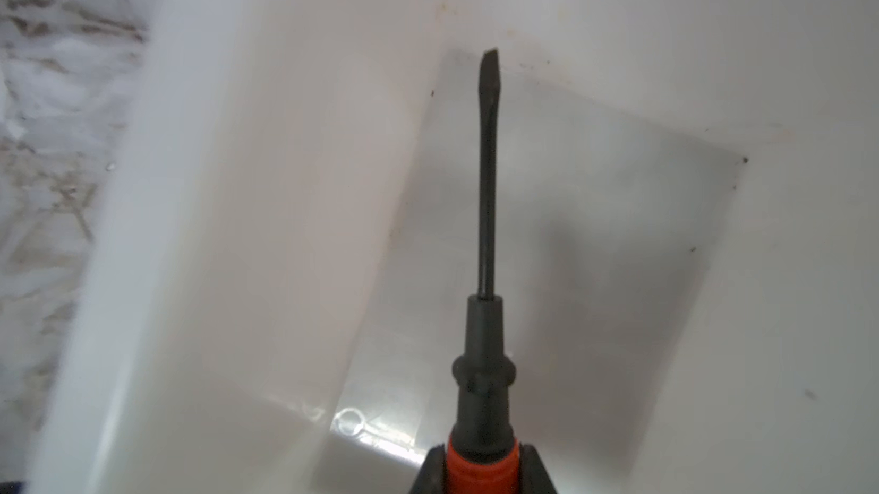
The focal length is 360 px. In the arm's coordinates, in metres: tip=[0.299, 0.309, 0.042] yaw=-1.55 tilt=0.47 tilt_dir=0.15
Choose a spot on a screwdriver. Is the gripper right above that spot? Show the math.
Screwdriver: pixel (486, 332)
Going straight down, the gripper lands at: (485, 467)
Gap right in the image: about 0.001 m
Gap up in the image: about 0.036 m
Image right, in the arm's axes = (cos(yaw), sin(yaw)) = (cos(-1.55), sin(-1.55)) = (0.021, -1.000)
Image up, in the arm's axes = (-sin(yaw), cos(yaw)) = (1.000, 0.021)
Move = gap right * image right + gap up * image up = 0.001 * (0.021, -1.000) + 0.036 * (1.000, 0.021) = (0.036, 0.000) m
Goal = tip + move = (0.299, 0.309) + (0.036, 0.000) = (0.335, 0.309) m
Distance to move = sqrt(0.036^2 + 0.000^2) = 0.036 m
Lined up (within 0.02 m)? 0.036 >= 0.02, so no
